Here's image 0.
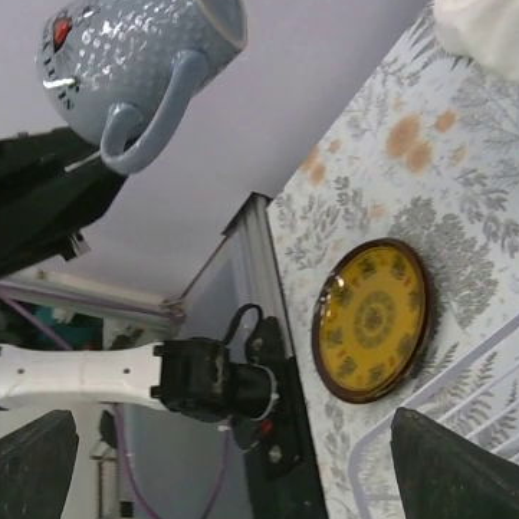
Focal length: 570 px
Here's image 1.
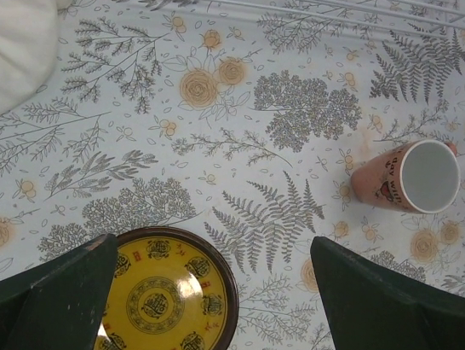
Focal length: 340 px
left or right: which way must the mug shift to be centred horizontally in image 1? Left.
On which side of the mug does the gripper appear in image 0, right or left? Right.
